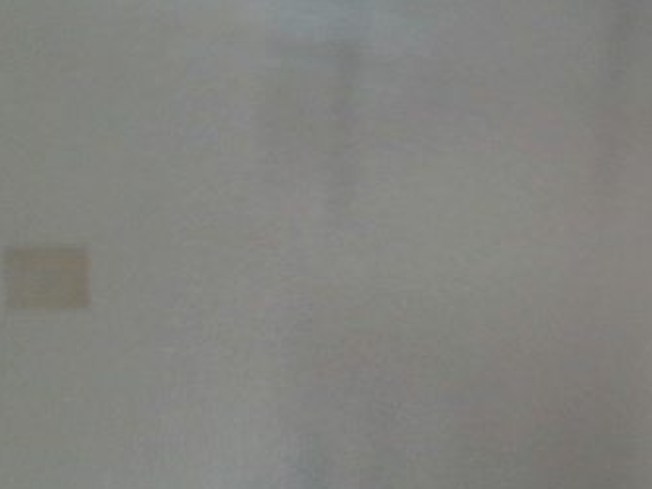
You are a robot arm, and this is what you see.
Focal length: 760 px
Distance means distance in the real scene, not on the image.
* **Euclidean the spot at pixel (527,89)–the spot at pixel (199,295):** 5.7 inches
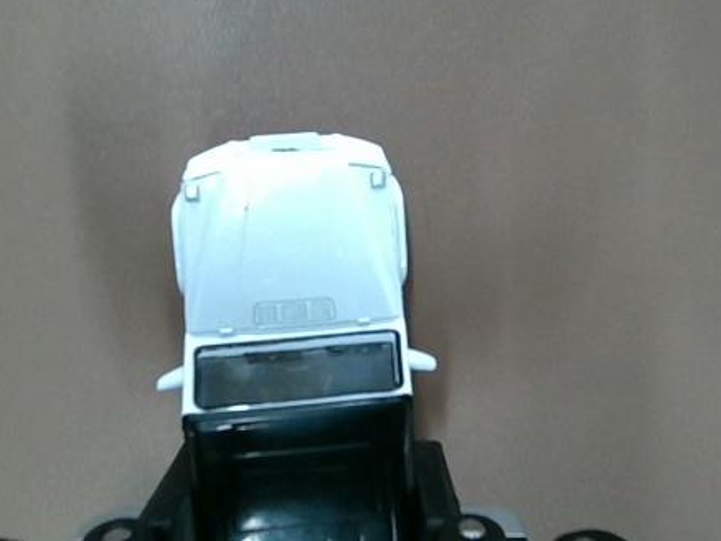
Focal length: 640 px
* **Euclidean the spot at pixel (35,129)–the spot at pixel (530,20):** 5.0 inches
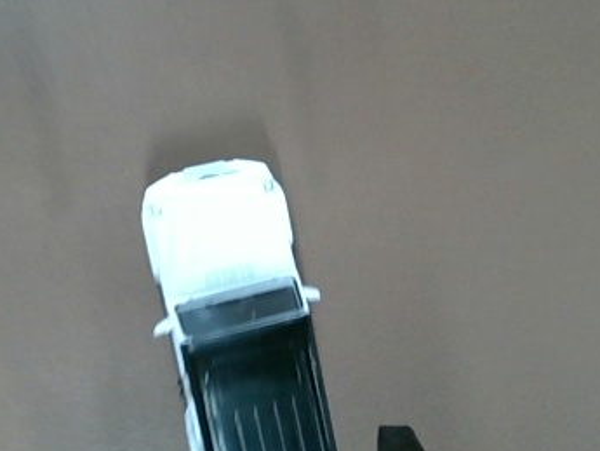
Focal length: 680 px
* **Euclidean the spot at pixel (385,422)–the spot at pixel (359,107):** 5.0 inches
